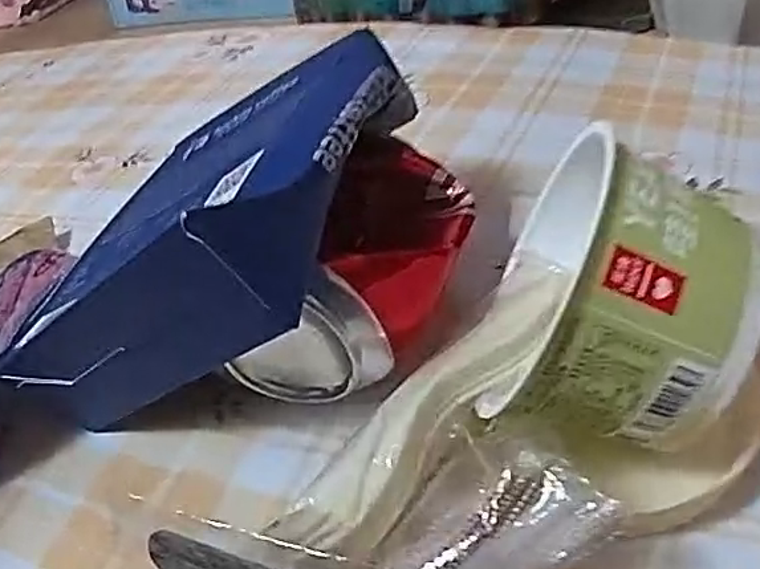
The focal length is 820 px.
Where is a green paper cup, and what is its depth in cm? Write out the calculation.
Pixel: (650, 345)
Edge pixels: (607, 435), (662, 169)
Size in the image = √((662 - 607)² + (435 - 169)²) = 272 px
Physical size ≈ 6.9 cm
Depth = focal length · physical size / size in the image = 820 · 6.9 / 272 = 20.8 cm
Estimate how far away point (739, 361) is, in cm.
20.0
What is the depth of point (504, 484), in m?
0.20
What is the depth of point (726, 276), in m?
0.20
